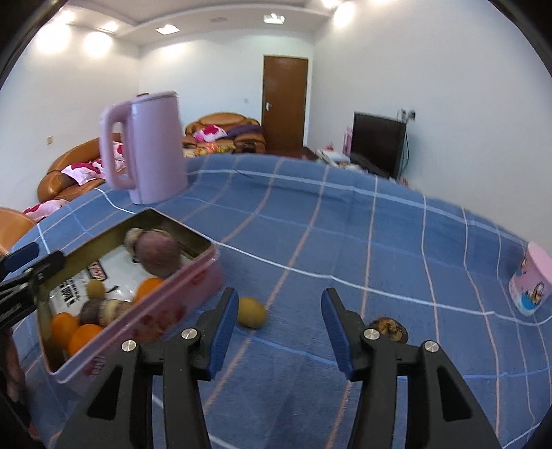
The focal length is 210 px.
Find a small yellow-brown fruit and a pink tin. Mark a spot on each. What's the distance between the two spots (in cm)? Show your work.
Small yellow-brown fruit: pixel (252, 312), depth ≈ 16.1 cm
Pink tin: pixel (156, 315), depth ≈ 13.9 cm
Difference in the image plane ≈ 7.5 cm
Depth difference = 16.1 − 13.9 = 2.2 cm
Total distance = √(difference in the image plane² + depth difference²) = √(7.5² + 2.2²) = 7.8 cm
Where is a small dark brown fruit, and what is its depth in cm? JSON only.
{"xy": [158, 253], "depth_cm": 18.4}
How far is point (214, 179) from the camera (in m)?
0.410
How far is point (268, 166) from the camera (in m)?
0.375
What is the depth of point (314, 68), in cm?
303.0
